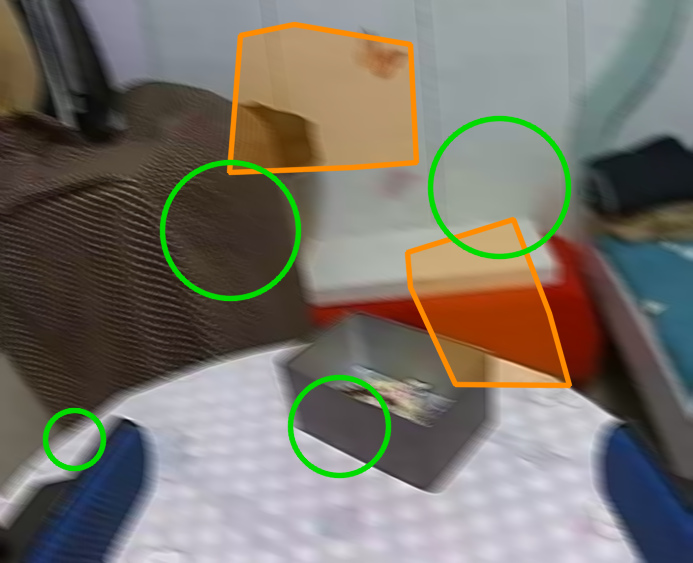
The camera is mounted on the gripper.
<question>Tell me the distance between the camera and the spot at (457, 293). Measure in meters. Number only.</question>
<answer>1.32</answer>
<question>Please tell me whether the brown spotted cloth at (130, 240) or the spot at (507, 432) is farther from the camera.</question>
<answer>brown spotted cloth at (130, 240)</answer>
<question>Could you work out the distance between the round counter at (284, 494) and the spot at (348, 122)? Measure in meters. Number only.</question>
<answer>1.21</answer>
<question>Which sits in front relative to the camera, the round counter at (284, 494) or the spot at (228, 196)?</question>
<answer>round counter at (284, 494)</answer>
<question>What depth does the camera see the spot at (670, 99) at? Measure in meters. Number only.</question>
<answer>1.31</answer>
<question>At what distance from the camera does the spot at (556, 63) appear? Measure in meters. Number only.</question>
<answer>1.32</answer>
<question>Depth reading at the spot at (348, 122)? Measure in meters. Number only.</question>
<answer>1.47</answer>
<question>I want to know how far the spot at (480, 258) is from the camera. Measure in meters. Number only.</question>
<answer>1.36</answer>
